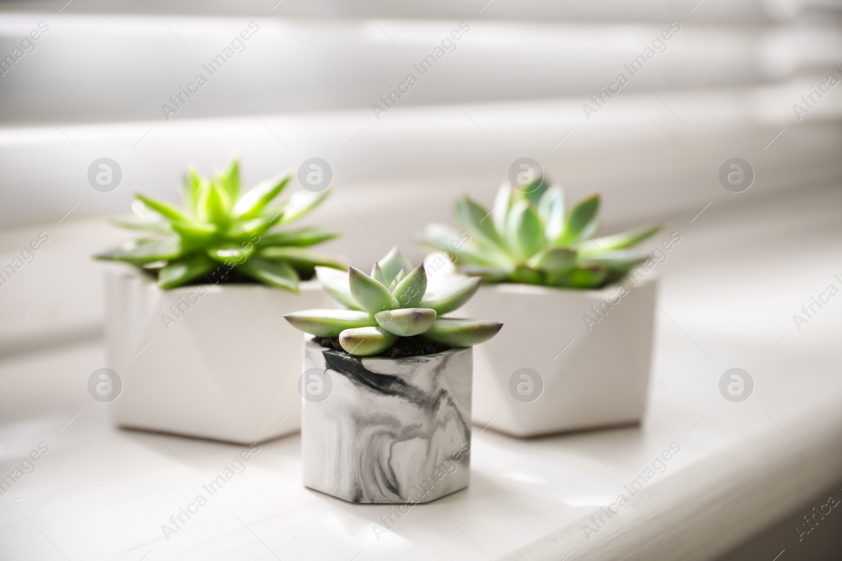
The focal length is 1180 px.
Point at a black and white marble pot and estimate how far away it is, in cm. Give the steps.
Pixel: (386, 425)
Endpoints: (301, 423), (470, 426)
Apparent size = sqrt((470 - 301)**2 + (426 - 423)**2) = 169 px
True size ~ 6.3 cm
Distance = focal length * true size / apparent size = 1180 * 6.3 / 169 = 44.0 cm
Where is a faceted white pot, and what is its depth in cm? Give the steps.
Pixel: (204, 357)
Endpoints: (105, 336), (299, 375)
Apparent size = sqrt((299 - 105)**2 + (375 - 336)**2) = 198 px
True size ~ 8.1 cm
Distance = focal length * true size / apparent size = 1180 * 8.1 / 198 = 48.3 cm
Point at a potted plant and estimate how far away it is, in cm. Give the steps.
Pixel: (213, 308)
Endpoints: (188, 435), (236, 162)
Apparent size = sqrt((236 - 188)**2 + (435 - 162)**2) = 277 px
True size ~ 11.4 cm
Distance = focal length * true size / apparent size = 1180 * 11.4 / 277 = 48.6 cm
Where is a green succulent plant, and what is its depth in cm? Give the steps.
Pixel: (226, 233)
Endpoints: (98, 255), (337, 233)
Apparent size = sqrt((337 - 98)**2 + (255 - 233)**2) = 240 px
True size ~ 10.1 cm
Distance = focal length * true size / apparent size = 1180 * 10.1 / 240 = 49.7 cm
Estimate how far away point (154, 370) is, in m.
0.482
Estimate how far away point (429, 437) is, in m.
0.437
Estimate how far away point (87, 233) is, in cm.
56.2
